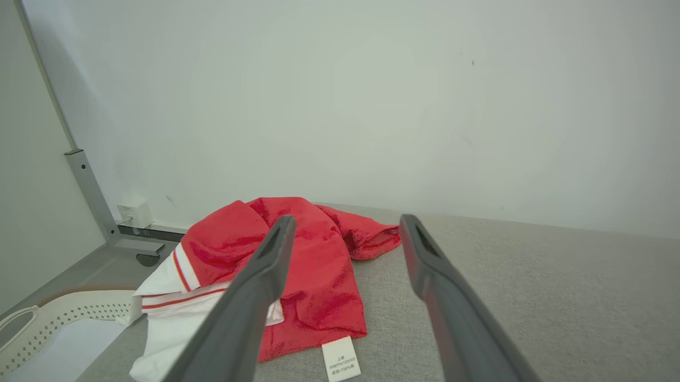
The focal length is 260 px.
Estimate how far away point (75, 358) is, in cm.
50.3
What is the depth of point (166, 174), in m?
0.811
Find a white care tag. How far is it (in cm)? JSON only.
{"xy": [338, 349], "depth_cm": 21.6}
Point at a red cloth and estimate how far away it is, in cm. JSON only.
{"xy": [338, 236], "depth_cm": 28.6}
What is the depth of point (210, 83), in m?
0.664
